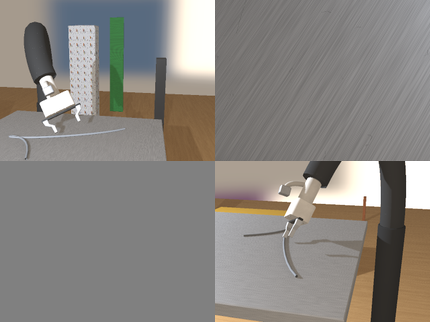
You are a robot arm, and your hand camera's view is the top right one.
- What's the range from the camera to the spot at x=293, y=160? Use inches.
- It's roughly 5.9 inches from the lens.
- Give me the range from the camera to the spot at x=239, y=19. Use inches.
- Close to 7.9 inches.
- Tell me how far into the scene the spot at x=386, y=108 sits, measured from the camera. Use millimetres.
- I'd say 144 millimetres.
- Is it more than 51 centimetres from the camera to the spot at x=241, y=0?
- no
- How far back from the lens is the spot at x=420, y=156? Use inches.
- Somewhere near 5.1 inches.
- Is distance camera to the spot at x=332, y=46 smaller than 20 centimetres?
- yes
